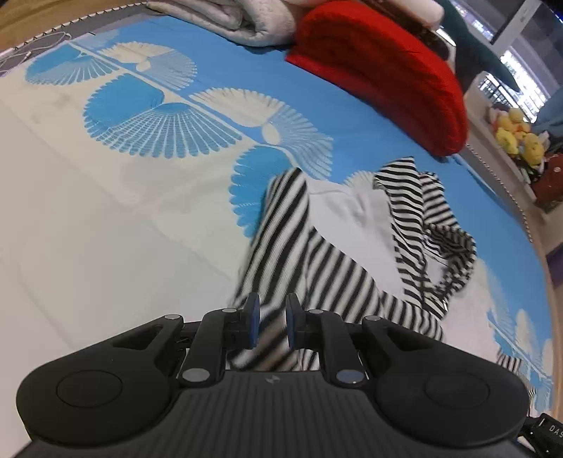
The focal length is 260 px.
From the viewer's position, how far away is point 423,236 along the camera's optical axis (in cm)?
41.6

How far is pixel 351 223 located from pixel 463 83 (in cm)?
78.7

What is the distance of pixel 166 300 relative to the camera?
0.229 meters

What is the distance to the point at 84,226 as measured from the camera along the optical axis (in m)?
0.228

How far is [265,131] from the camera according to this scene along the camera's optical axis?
41.0cm

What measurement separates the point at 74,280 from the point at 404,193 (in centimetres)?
50.2

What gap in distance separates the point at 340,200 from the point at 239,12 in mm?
619

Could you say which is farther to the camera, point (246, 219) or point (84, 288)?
point (246, 219)

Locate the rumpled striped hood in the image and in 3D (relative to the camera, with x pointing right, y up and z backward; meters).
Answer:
(436, 242), at (0.306, -0.012, -0.432)

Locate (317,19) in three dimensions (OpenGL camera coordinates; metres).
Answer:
(0.107, 0.556, -0.497)

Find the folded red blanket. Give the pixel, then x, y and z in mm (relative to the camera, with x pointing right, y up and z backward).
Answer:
(383, 73), at (285, 431, -556)

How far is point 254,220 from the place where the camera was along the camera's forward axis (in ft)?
1.032

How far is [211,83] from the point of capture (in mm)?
437

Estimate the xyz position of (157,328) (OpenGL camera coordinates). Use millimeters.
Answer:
(-43, -33, -84)

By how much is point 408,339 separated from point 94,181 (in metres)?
0.334

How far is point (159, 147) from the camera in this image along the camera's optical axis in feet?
1.038

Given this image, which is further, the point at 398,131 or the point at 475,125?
the point at 475,125

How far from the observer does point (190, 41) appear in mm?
514
